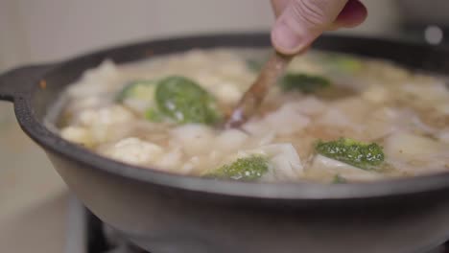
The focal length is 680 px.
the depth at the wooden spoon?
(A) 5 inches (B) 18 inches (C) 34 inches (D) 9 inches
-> B
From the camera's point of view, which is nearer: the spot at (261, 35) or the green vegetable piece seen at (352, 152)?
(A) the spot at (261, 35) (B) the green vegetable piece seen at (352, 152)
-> B
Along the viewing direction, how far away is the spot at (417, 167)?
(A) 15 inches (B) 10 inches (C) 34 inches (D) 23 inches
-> A
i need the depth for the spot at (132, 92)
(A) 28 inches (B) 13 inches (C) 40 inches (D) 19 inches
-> D
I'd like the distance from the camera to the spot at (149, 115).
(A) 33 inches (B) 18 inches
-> B
